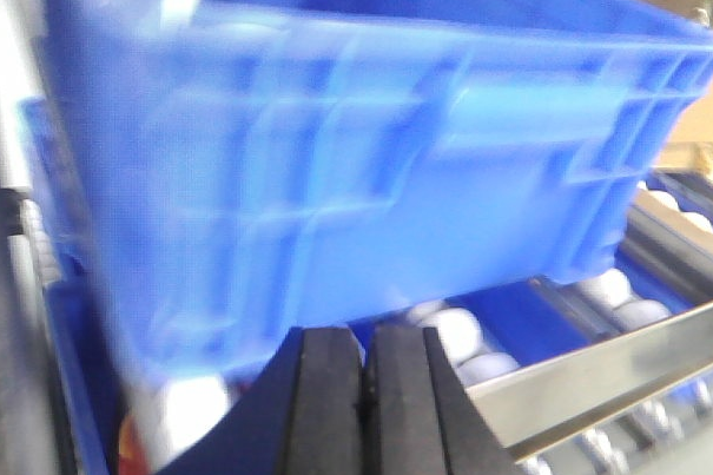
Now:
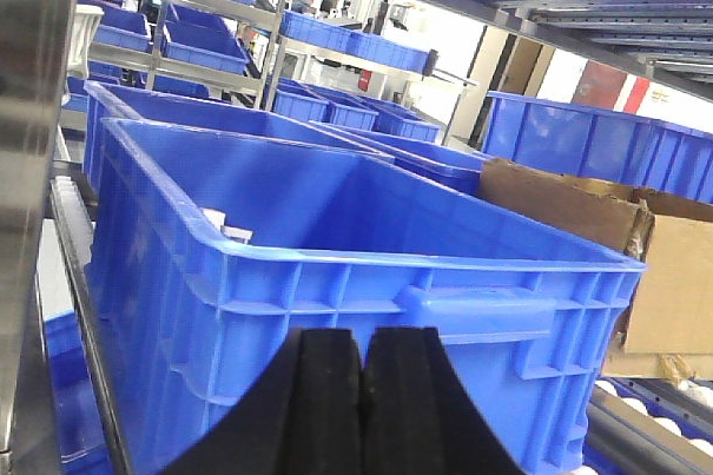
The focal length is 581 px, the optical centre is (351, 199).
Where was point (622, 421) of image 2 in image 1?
[655, 219]
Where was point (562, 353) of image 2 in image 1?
[614, 152]
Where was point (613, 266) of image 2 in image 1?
[700, 42]
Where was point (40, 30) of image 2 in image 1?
out of view
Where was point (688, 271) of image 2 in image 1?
out of view
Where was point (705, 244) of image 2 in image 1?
out of view
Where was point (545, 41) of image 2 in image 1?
out of view
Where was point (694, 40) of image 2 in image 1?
out of view
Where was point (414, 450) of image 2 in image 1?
on the gripper
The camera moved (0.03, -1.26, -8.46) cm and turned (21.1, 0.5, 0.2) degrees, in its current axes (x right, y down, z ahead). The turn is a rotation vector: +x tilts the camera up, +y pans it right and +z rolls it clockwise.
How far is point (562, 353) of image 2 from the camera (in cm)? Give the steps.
Same point in image 1: (614, 152)
Lens distortion: small
Corrected for the turn = (614, 152) rotated by (-21.1, -0.5, -0.2) degrees = (618, 370)
Shift in x = 618 - 562 = 56 px
Pixels from centre = 618 - 351 = 267 px
Depth = (focal length * move right - pixels from centre * move ahead) / shift = (581 * 0.03 - 267 * (-8.46)) / 56 = (17.43 - (-2258.82)) / 56 = 2276.25 / 56 = 40.6 cm
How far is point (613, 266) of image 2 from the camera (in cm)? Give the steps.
Same point in image 1: (700, 42)
Lens distortion: small
Corrected for the turn = (700, 42) rotated by (-21.1, -0.5, -0.2) degrees = (683, 259)
Shift in x = 683 - 613 = 70 px
Pixels from centre = 683 - 351 = 332 px
Depth = (focal length * move right - pixels from centre * move ahead) / shift = (581 * 0.03 - 332 * (-8.46)) / 70 = (17.43 - (-2808.72)) / 70 = 2826.15 / 70 = 40.4 cm
